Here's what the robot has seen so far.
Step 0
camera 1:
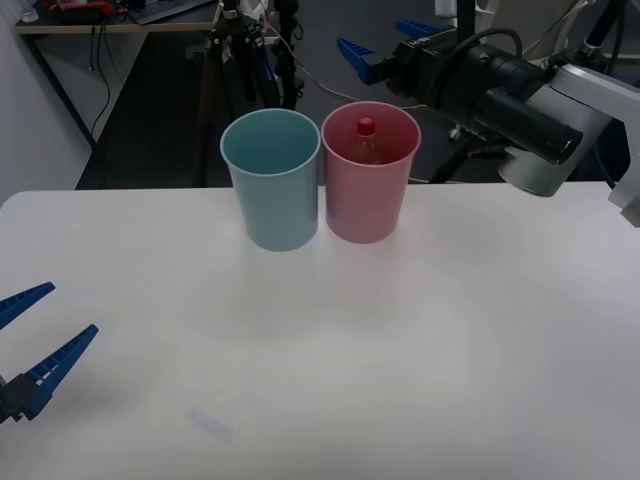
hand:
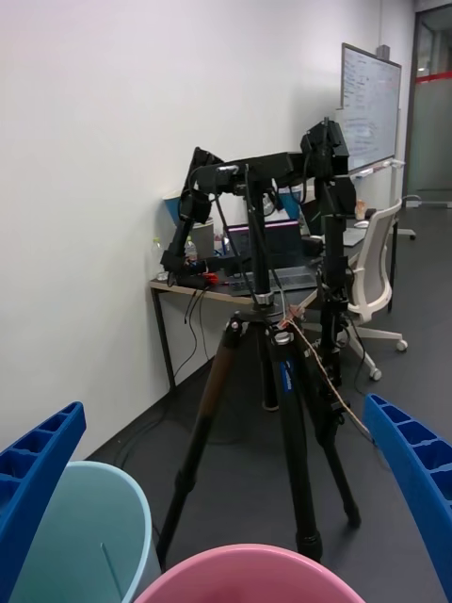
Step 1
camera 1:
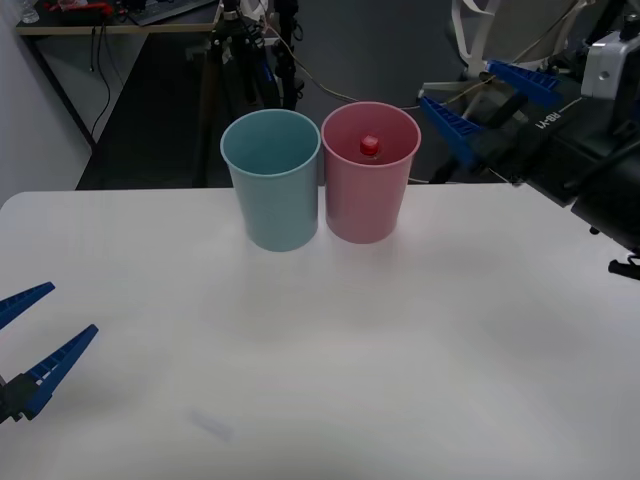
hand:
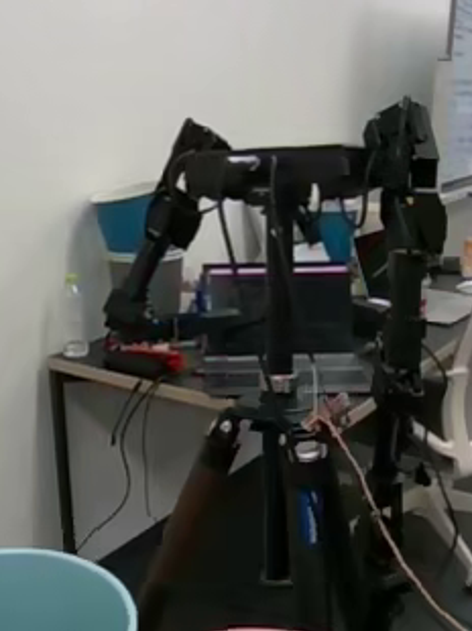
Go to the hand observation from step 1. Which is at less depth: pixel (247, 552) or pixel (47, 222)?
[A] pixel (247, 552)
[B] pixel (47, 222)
B
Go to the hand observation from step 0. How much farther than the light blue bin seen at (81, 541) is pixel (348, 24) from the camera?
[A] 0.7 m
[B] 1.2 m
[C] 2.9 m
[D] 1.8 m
C
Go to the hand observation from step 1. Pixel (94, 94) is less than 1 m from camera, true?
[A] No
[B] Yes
A
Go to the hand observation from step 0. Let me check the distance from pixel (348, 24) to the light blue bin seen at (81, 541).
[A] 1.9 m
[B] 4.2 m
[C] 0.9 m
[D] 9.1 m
B
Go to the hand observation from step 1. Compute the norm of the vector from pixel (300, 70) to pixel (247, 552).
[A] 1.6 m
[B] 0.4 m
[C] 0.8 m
A
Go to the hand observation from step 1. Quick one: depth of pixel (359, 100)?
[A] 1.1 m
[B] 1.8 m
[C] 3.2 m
C
